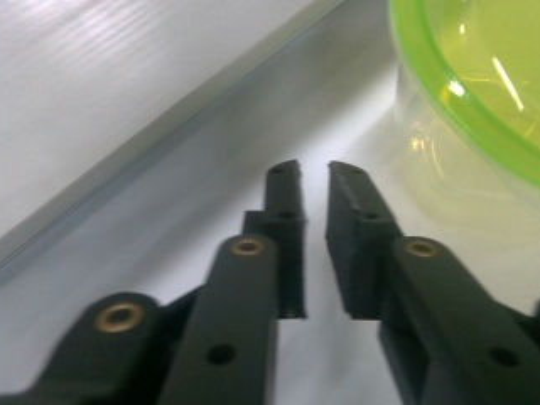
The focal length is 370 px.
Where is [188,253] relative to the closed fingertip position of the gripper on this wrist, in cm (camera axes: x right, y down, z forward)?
(-4.4, 1.1, 1.3)

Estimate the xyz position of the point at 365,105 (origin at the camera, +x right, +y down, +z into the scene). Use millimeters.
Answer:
(39, -39, 146)

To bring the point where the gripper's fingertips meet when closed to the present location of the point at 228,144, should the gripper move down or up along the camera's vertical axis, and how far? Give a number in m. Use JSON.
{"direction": "up", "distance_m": 0.029}

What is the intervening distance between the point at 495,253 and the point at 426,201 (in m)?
0.03

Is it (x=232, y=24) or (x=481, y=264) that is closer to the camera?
(x=481, y=264)

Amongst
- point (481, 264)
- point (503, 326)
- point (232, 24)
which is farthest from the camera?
point (232, 24)

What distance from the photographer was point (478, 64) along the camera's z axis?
0.496 ft

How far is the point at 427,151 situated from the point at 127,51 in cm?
12.2

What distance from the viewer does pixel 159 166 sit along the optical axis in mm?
139

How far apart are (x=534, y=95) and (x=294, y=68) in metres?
0.10

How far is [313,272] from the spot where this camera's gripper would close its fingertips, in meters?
0.02

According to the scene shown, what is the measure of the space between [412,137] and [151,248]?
10.5cm

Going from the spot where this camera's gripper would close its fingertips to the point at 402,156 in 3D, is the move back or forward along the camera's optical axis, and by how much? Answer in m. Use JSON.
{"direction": "forward", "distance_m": 0.025}

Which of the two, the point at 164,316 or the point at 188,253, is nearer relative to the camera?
the point at 164,316

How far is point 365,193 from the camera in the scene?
0.297ft

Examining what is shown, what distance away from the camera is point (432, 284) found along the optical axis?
0.208ft

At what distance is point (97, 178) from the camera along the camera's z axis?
0.13 meters

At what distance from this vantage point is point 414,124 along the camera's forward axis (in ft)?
0.46

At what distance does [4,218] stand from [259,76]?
10.4cm

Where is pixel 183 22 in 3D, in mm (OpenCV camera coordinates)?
(-35, -72, 147)

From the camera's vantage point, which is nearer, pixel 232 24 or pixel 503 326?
pixel 503 326

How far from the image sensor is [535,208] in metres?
0.13

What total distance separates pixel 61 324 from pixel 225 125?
0.09 m

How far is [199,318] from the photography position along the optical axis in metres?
0.06

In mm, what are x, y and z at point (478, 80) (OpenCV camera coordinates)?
(87, -51, 147)

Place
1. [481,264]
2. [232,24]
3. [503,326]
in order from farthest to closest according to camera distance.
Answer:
[232,24] → [481,264] → [503,326]

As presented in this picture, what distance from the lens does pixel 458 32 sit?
6.25 inches
